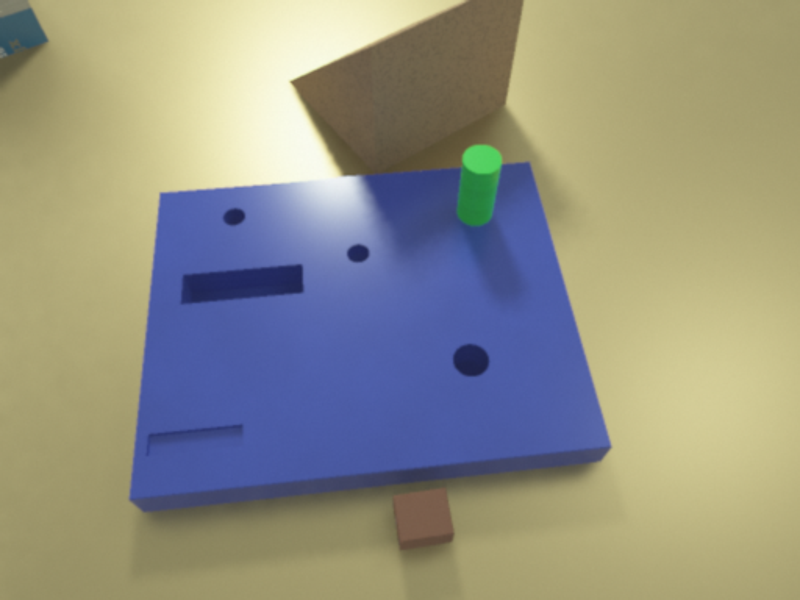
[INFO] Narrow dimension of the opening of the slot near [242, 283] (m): 0.02 meters
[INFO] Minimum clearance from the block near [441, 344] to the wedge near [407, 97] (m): 0.02 meters
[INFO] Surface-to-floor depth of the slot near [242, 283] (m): 0.02 meters
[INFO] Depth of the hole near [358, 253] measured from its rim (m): 0.01 meters
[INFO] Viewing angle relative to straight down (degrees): 32 degrees
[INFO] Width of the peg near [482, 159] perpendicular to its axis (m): 0.02 meters
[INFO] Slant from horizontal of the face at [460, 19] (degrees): 90 degrees
